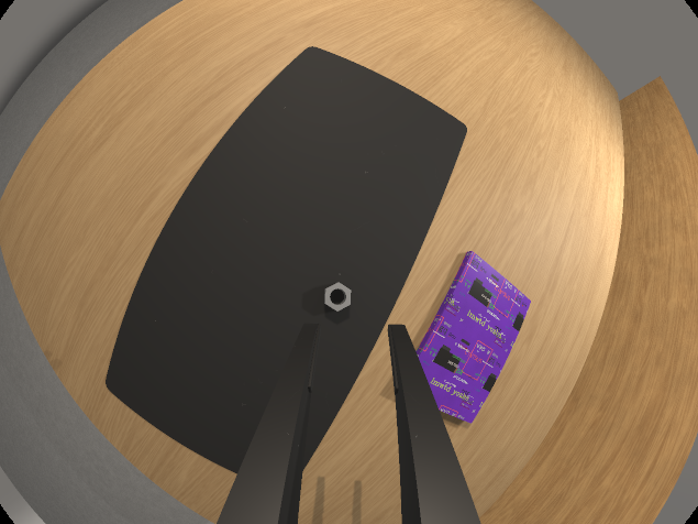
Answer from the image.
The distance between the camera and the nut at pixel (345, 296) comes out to 0.269m.
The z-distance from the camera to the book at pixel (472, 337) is 0.289m.
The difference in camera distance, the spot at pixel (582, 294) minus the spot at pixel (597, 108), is -0.126m.
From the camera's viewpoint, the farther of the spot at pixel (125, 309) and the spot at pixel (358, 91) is the spot at pixel (358, 91).
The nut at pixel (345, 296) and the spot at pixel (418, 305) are 0.087m apart.
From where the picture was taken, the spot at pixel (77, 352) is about 0.208m away.
